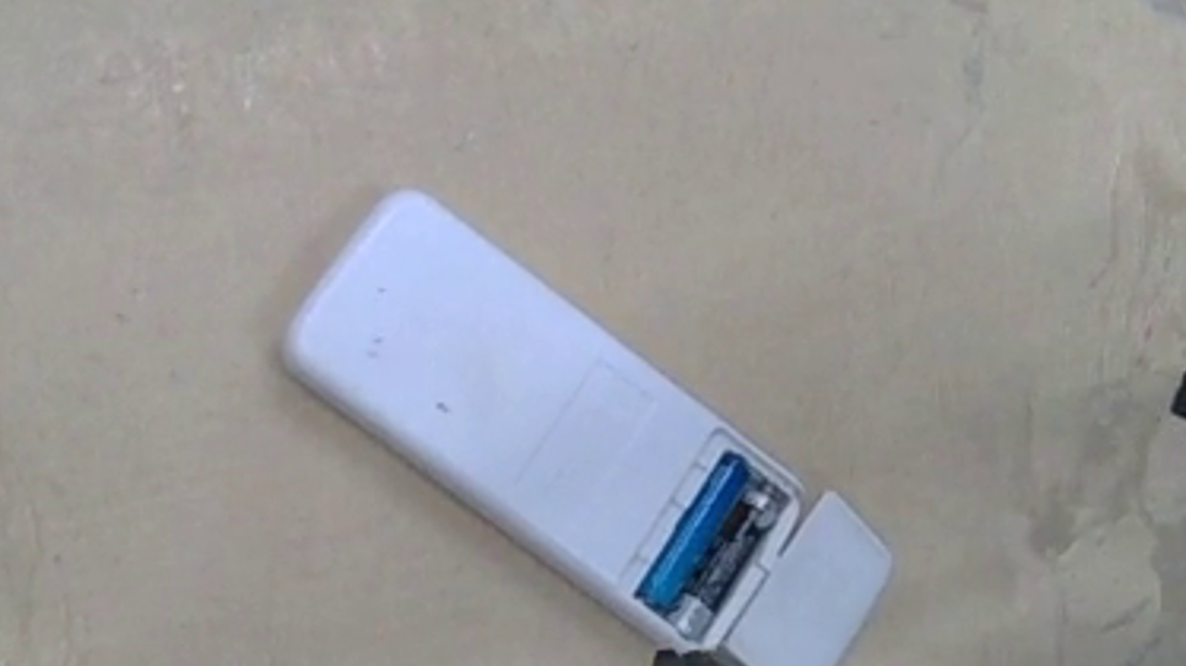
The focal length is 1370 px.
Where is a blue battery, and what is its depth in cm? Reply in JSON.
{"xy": [730, 474], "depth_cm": 34.0}
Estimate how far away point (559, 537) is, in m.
0.33
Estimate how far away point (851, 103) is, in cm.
37.4
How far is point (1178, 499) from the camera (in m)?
0.39
